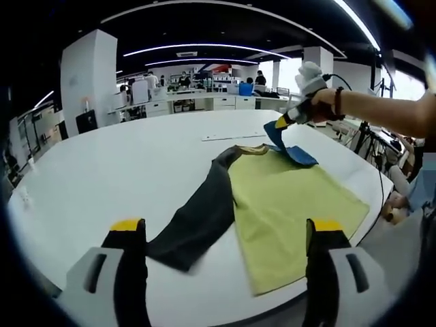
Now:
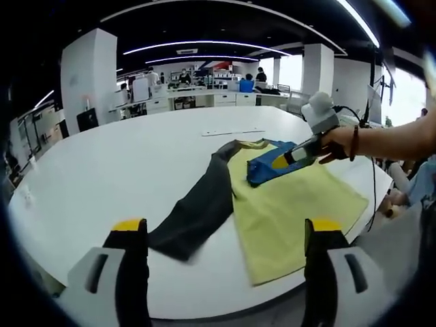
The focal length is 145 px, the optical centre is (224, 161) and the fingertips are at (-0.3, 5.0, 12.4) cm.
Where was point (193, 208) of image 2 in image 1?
[193, 217]
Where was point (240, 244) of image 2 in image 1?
[242, 253]
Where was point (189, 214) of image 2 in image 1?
[189, 223]
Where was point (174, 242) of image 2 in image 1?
[174, 252]
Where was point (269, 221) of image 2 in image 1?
[271, 229]
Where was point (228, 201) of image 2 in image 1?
[229, 210]
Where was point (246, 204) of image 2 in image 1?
[247, 212]
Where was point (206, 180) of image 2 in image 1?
[206, 188]
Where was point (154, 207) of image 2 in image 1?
[154, 211]
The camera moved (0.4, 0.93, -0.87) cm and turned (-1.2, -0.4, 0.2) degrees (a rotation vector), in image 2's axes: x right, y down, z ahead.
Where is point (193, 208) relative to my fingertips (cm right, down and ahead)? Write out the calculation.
Match in image 1: (193, 217)
Lens distortion: small
With the camera's turn undone = (193, 217) rotated by (1.2, 0.4, -0.2) degrees = (194, 214)
Parallax in y = 214 - 208 = 6 px, too small to triangulate
Depth ~ 27.4 cm
Right of the camera ~ -6.2 cm
Down from the camera ~ 9.5 cm
From the fingertips = (right, down, depth) - fingertips = (-6.2, 9.5, 27.4) - (-0.3, 5.0, 12.4) = (-5.9, 4.5, 15.0) cm
Would the fingertips close on that exact spot? no
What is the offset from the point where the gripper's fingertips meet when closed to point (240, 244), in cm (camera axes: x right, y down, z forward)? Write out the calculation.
Match in image 1: (242, 253)
Lens distortion: too large to triangulate
Depth ~ 21.6 cm
Right of the camera ~ 2.8 cm
Down from the camera ~ 14.1 cm
From the fingertips = (right, down, depth) - fingertips = (2.8, 14.1, 21.6) - (-0.3, 5.0, 12.4) = (3.1, 9.1, 9.2) cm
Would the fingertips close on that exact spot? no
